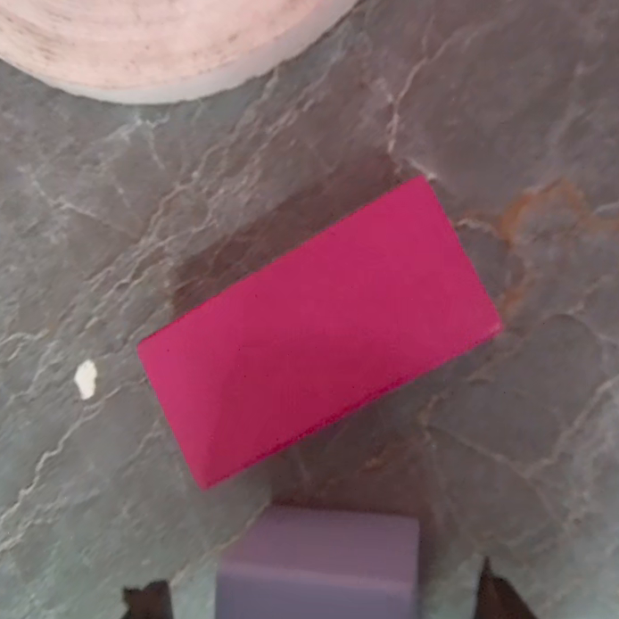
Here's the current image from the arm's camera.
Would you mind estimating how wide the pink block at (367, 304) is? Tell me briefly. Roughly 0.028 m.
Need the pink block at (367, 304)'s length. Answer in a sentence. It comes to about 0.059 m.
